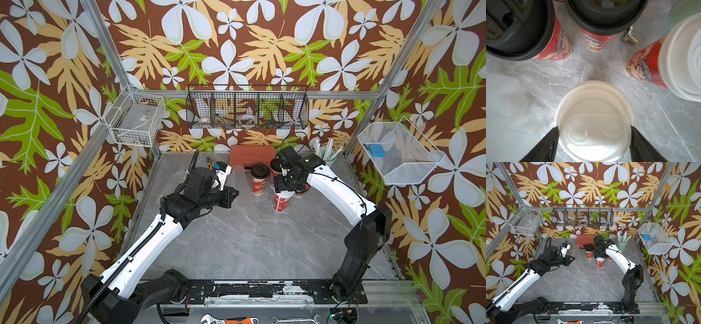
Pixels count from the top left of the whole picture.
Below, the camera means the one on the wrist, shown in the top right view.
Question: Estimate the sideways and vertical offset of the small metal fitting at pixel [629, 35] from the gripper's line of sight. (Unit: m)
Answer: Right: 0.098 m, up: 0.079 m

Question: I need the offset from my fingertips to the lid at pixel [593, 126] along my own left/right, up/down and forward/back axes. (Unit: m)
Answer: Right: 0.002 m, up: 0.012 m, back: 0.003 m

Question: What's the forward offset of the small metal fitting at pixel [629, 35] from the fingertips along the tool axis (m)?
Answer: About 0.198 m

